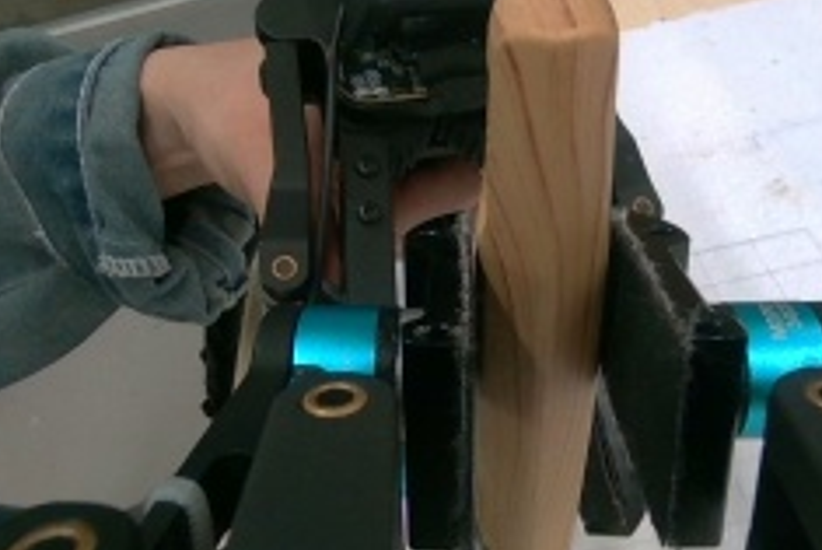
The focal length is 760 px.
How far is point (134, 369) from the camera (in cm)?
128.8
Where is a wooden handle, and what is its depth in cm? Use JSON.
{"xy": [550, 29], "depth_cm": 7.6}
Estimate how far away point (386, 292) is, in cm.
15.4
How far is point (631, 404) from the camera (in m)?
0.09
